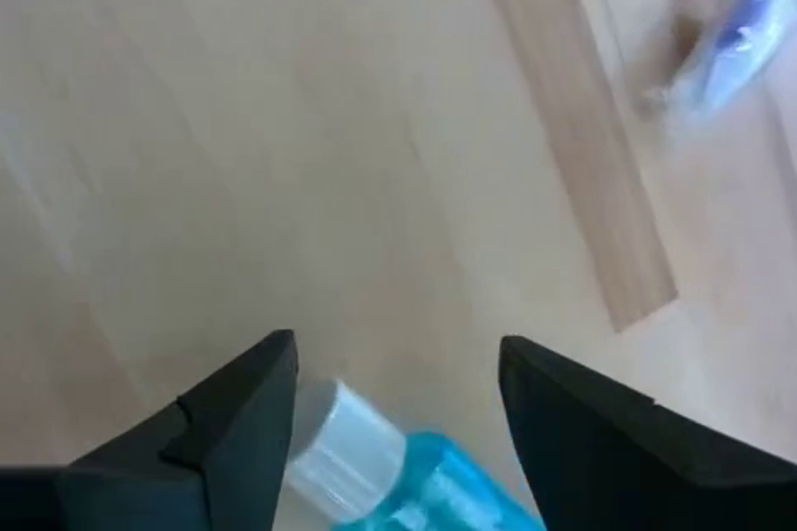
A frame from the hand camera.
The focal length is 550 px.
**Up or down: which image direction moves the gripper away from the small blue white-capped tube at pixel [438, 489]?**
up

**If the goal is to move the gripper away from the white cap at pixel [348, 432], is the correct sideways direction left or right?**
right

